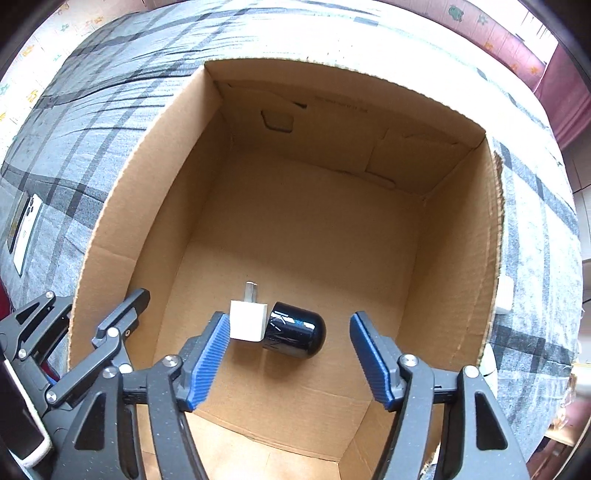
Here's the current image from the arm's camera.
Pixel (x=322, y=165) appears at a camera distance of 21 centimeters.
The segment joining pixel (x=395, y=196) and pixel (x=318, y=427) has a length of 23 centimeters.
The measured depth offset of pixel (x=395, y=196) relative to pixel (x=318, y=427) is 4 centimeters.
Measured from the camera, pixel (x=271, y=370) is 18 centimeters away.
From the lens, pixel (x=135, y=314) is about 13 centimeters away.
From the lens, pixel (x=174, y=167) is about 14 centimeters away.
